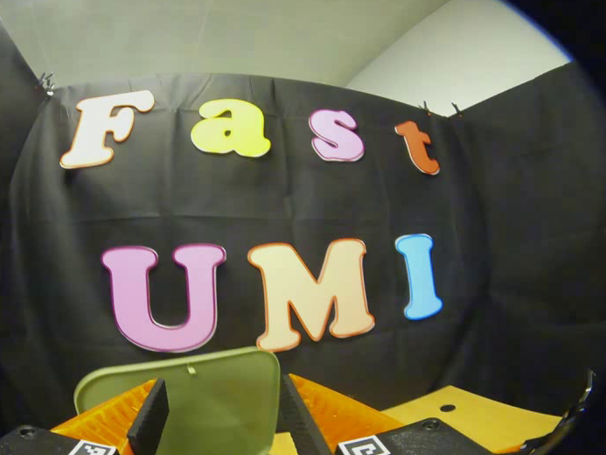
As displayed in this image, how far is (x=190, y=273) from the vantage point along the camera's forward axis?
57.7 centimetres

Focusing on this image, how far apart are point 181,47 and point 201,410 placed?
8.064 feet

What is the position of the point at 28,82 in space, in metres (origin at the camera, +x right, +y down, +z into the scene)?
(-0.799, -0.587, 0.445)

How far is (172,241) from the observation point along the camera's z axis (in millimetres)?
585

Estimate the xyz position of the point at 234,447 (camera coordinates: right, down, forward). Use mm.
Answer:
(-53, 277, 215)

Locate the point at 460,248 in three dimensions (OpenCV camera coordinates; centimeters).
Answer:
(61.0, 7.2, 94.7)

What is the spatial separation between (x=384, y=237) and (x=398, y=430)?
78.7 centimetres

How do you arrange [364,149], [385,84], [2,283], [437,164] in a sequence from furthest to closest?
[385,84] > [437,164] > [364,149] > [2,283]

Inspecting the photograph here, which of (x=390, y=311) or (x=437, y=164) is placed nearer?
(x=390, y=311)

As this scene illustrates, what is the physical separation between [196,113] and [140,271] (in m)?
0.55

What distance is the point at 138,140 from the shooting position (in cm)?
63.5

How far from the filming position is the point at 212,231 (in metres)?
0.63

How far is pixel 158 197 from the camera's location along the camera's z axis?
603 millimetres

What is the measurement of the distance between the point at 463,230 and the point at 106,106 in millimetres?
1335

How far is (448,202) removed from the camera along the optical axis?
3.272 feet

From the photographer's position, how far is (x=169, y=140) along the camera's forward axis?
667 mm

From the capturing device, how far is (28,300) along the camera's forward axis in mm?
411

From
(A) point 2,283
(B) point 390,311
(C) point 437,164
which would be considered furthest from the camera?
(C) point 437,164

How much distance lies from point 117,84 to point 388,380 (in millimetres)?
1416

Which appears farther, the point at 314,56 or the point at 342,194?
the point at 314,56

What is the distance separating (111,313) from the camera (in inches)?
19.44

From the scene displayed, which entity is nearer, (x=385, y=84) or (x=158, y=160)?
(x=158, y=160)

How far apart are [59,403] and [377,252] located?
3.293ft
